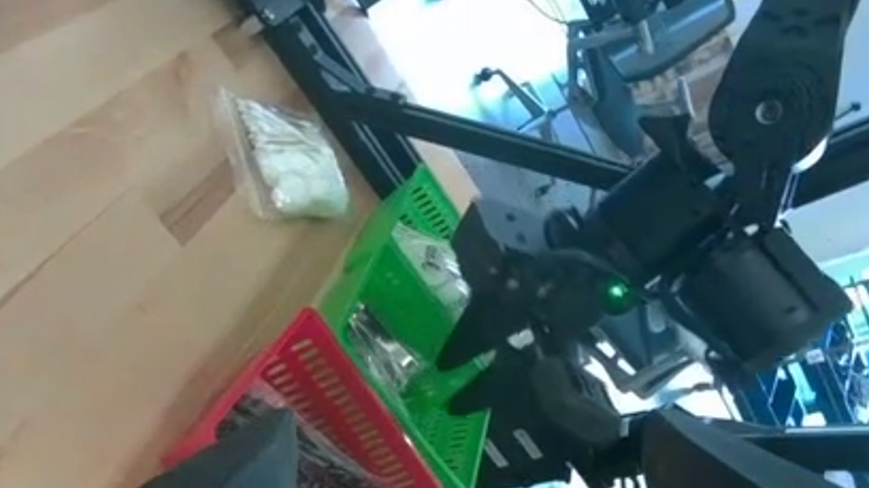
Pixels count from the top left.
**Question:** how much further does the gripper need to advance to be level with the green tray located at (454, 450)
Use mm.
**Answer:** approx. 330 millimetres

**Question:** Would you say the end effector should go up or down, in its camera view, to point directly at the green tray?
**Answer:** down

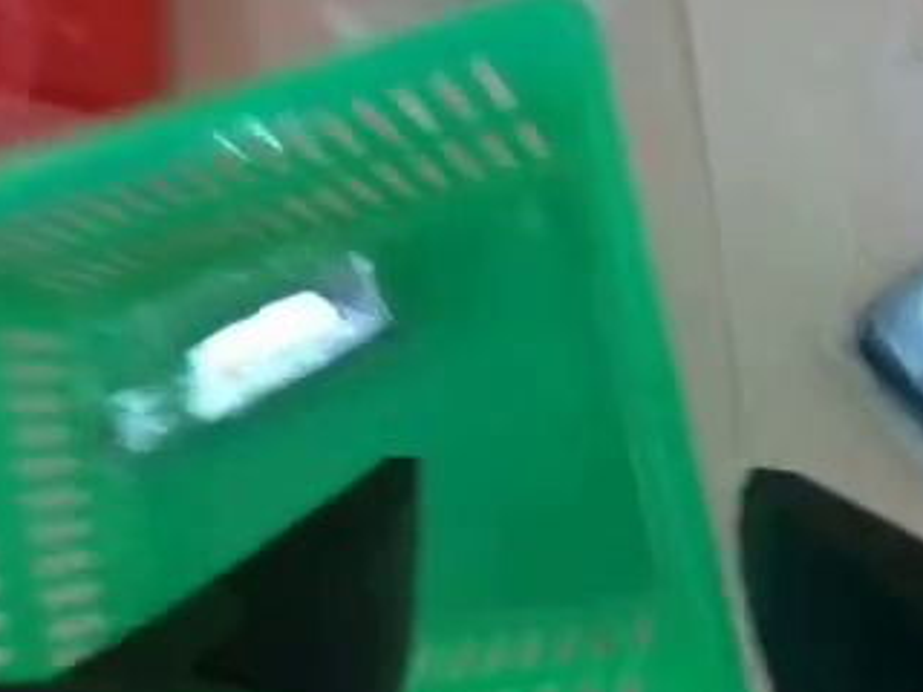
**Question:** how much further does the gripper need to advance to be level with the green tray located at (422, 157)
Use mm.
**Answer:** approx. 79 millimetres

**Question:** Would you say the end effector should go up or down, in its camera view, to point directly at the green tray?
**Answer:** up

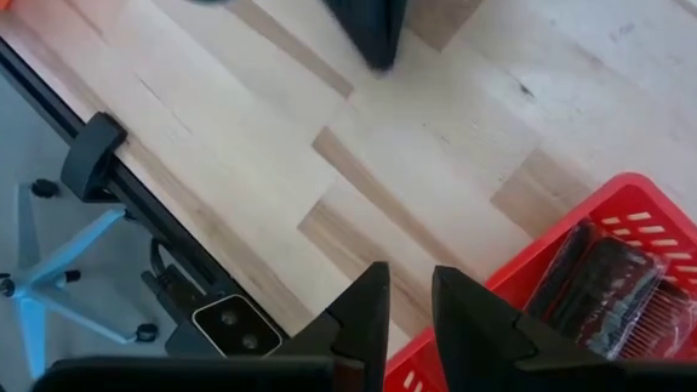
**Question:** how much further does the gripper need to advance to be level with the red basket located at (628, 208)
Use mm.
**Answer:** approx. 57 millimetres

